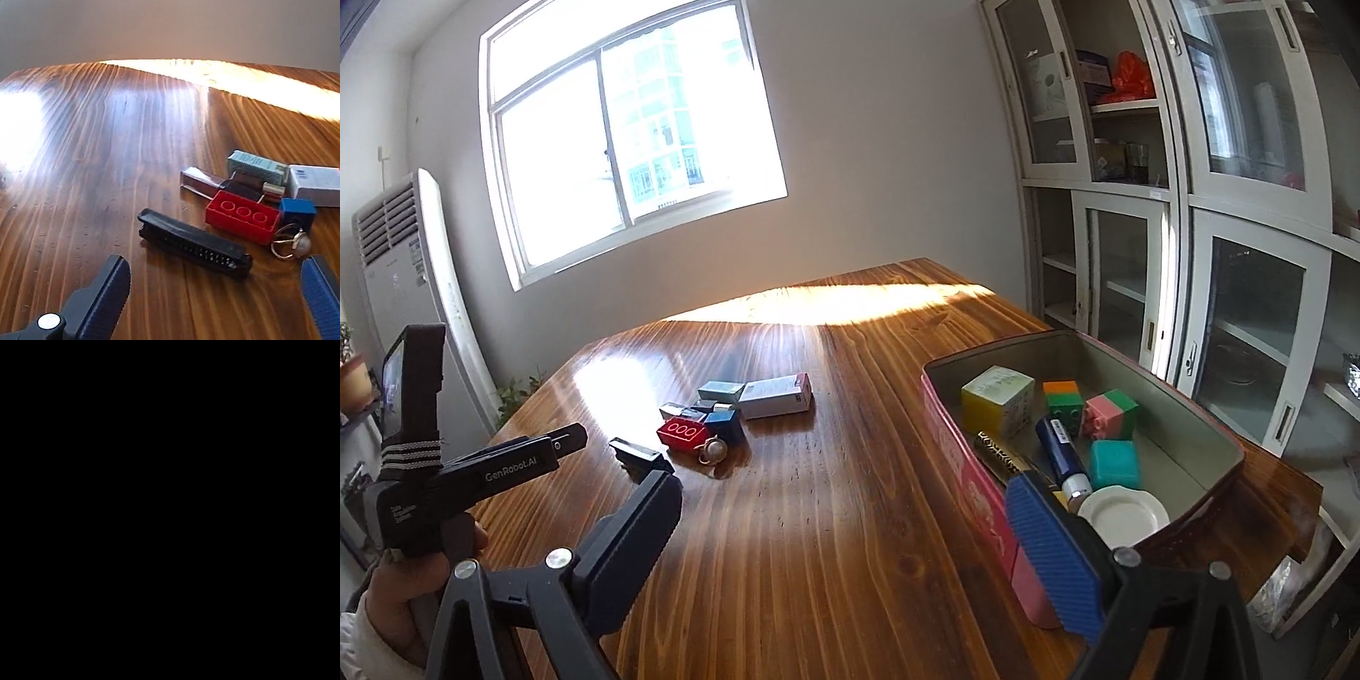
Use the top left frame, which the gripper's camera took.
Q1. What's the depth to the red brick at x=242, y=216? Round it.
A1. It's about 11 inches away.

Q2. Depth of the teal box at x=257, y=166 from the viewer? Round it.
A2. Its depth is about 13 inches.

